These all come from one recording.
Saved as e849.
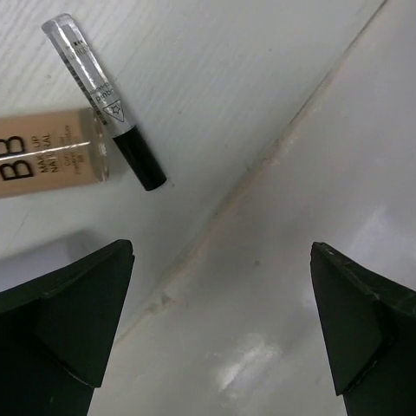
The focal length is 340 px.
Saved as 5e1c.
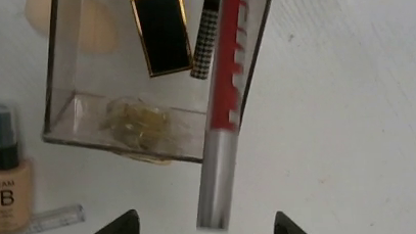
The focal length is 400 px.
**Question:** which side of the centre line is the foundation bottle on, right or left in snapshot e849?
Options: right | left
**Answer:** left

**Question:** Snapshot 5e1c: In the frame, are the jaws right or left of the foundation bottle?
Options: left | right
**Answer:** right

